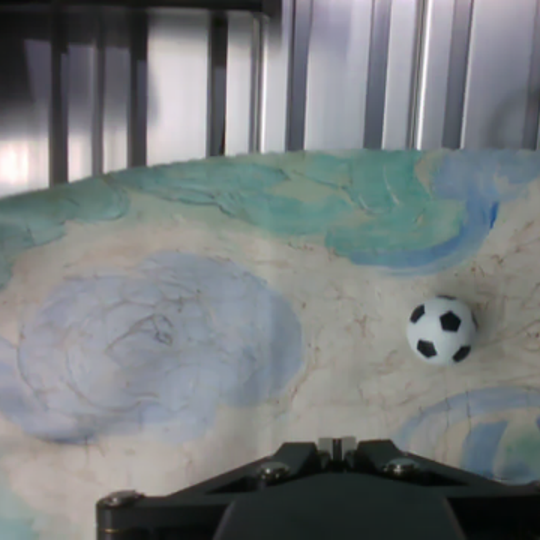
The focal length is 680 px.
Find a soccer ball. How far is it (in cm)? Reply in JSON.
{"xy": [443, 324], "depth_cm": 31.7}
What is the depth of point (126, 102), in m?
0.337
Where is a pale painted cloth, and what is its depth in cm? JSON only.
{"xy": [137, 321], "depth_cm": 35.0}
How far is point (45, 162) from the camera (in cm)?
34.2
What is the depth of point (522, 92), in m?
0.334
